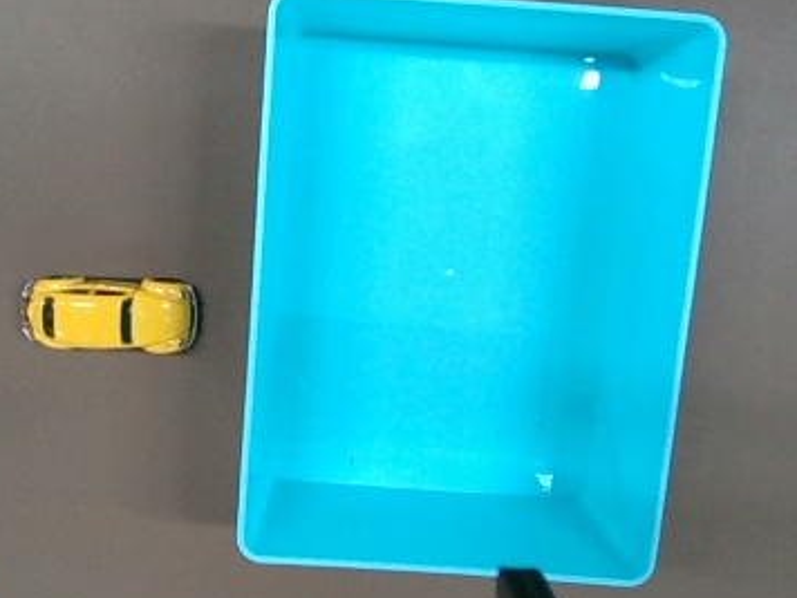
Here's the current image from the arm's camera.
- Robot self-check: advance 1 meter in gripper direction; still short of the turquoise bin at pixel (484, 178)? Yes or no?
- no
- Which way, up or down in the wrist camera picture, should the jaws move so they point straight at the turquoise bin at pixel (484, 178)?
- up
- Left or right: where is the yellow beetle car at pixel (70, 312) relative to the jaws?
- left
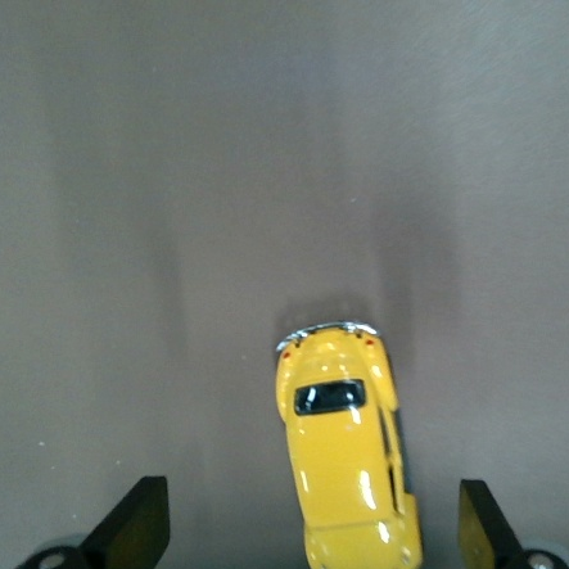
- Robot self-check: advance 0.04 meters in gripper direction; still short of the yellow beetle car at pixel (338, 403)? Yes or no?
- no
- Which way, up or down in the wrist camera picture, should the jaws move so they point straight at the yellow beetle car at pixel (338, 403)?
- up
